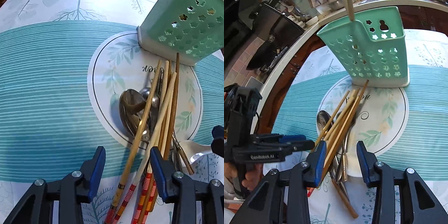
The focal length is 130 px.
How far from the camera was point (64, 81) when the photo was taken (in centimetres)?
13.6

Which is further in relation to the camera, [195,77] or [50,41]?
[195,77]

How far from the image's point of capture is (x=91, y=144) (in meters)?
0.130

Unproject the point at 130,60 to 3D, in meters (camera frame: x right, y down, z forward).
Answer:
(0.023, -0.068, 0.162)

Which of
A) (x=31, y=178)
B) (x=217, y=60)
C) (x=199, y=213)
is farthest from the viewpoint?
(x=217, y=60)

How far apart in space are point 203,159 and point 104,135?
16.7cm

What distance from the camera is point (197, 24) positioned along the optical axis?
0.105 m

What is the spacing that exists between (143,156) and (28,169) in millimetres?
126

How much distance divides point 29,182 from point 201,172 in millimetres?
244

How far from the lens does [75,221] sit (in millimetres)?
43

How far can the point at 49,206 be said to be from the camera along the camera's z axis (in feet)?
0.207

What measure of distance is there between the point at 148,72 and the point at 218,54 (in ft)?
0.971

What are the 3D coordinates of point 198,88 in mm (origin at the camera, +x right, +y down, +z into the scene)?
(149, -43, 188)

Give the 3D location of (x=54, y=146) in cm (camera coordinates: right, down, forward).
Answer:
(-6.0, 3.4, 12.1)

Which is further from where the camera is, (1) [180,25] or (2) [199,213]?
(2) [199,213]

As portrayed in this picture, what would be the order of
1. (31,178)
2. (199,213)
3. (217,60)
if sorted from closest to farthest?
(31,178) < (199,213) < (217,60)

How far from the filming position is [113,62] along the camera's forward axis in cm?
15.5

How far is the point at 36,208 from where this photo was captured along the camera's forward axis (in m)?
0.048

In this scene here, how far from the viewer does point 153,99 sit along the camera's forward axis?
0.146 m

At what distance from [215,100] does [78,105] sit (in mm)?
252

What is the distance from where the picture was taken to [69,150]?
0.406ft

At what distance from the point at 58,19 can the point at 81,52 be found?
80mm

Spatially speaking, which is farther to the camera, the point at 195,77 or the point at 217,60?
the point at 217,60
